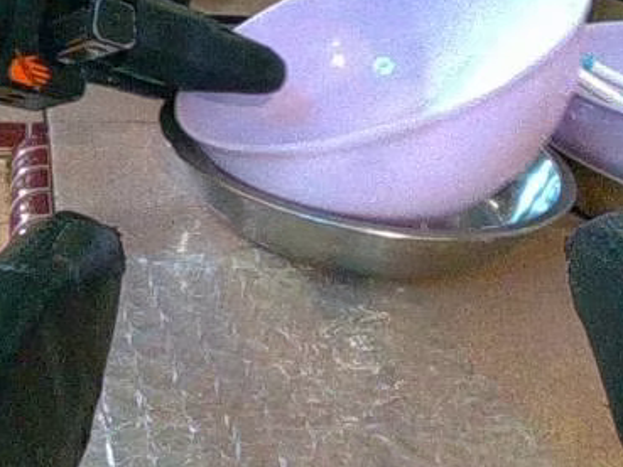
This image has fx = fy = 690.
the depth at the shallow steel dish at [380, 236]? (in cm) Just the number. 20.9
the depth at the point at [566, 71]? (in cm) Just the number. 19.8
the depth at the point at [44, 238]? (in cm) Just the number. 8.2
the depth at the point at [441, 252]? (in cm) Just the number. 21.5
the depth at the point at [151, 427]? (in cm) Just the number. 17.3
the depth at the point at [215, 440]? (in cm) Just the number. 17.2
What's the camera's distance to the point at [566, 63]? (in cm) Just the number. 19.5
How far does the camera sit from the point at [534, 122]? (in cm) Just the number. 20.1
